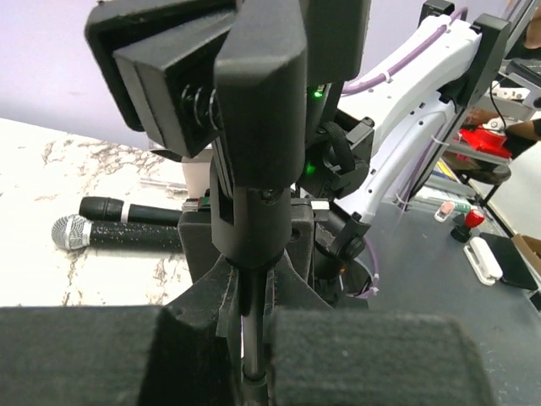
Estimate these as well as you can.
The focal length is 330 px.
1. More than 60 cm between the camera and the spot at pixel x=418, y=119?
no
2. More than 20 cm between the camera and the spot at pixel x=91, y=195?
yes
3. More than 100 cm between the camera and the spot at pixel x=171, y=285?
no
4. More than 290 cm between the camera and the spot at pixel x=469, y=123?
no
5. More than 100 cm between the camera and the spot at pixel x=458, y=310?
no
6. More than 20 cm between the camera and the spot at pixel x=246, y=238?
no
